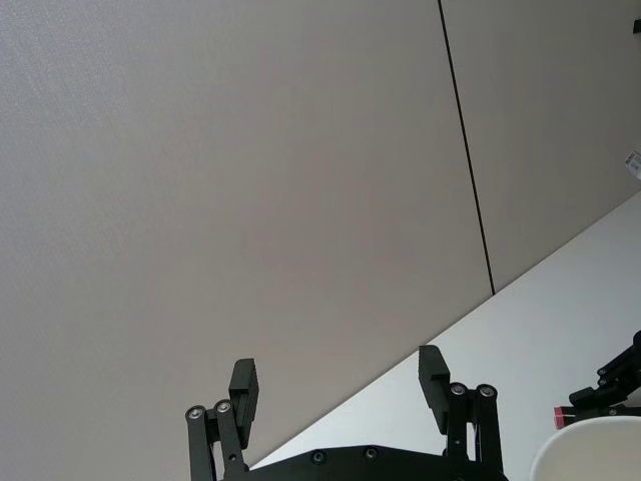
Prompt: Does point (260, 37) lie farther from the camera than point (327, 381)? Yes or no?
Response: No.

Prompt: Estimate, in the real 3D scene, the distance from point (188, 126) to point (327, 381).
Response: 0.261 meters.

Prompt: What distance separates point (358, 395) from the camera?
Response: 0.398 meters.

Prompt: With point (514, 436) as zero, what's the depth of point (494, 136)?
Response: 0.152 meters.

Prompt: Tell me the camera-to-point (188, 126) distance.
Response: 0.294 meters.

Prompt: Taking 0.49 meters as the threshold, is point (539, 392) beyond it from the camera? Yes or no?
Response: No.

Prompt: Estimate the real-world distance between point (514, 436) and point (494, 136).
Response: 0.319 meters.

